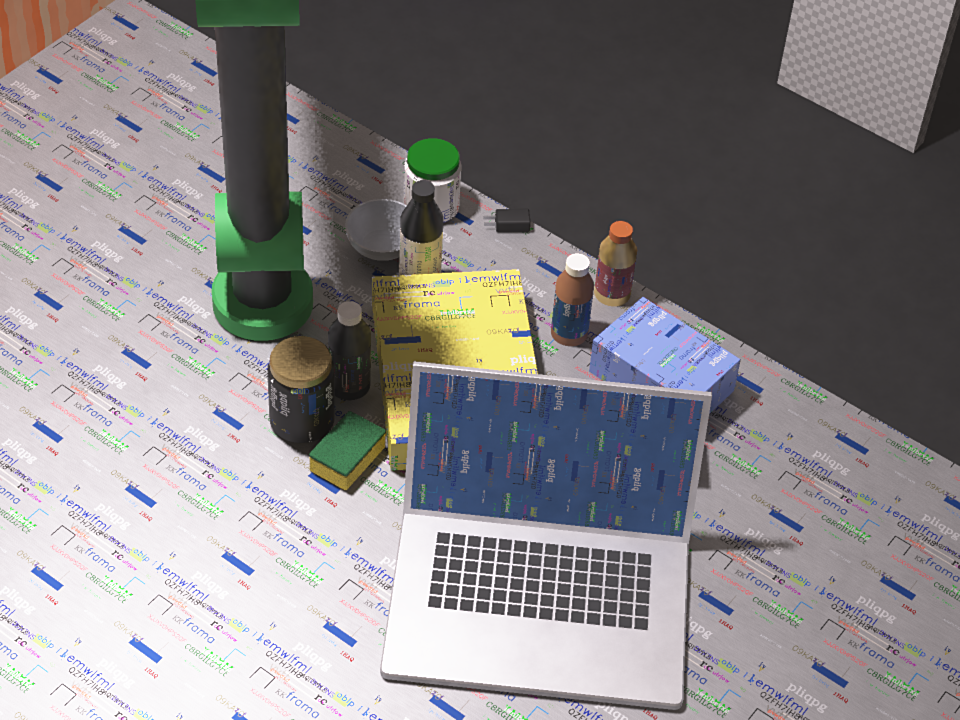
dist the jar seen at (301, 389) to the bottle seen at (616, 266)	0.48 meters.
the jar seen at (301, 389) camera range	2.58 meters.
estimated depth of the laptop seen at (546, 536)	2.56 meters.
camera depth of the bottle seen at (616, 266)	2.78 meters.
